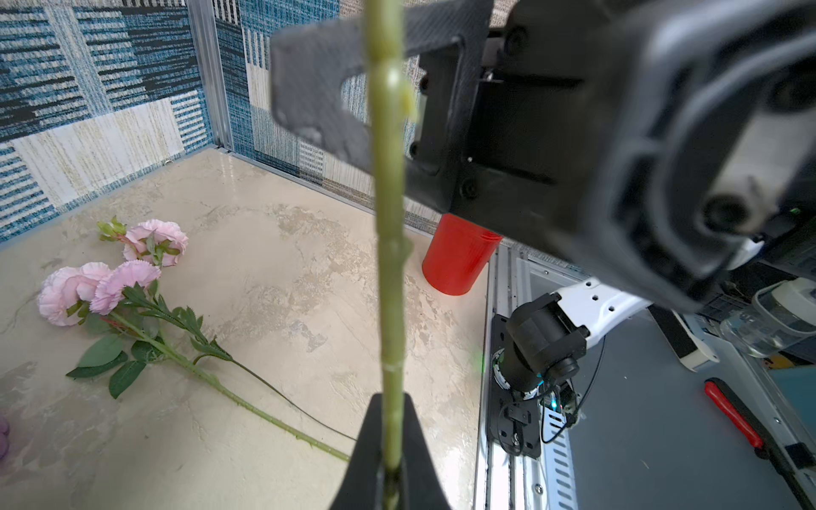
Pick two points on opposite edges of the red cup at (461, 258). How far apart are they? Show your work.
Real size ≈ 9.7 cm
Edge pixels: (430, 245), (482, 268)
Size in pixels = √((482 - 430)² + (268 - 245)²) = 57 px
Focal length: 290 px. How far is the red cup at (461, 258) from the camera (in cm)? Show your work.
Depth = focal length × real size / size in pixels = 290 × 9.7 / 57 = 49.4 cm
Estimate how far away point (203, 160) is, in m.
0.654
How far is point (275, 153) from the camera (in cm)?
74.4
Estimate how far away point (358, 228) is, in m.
0.615
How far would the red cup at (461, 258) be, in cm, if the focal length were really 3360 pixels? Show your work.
Depth = focal length × real size / size in pixels = 3360 × 9.7 / 57 = 571.8 cm
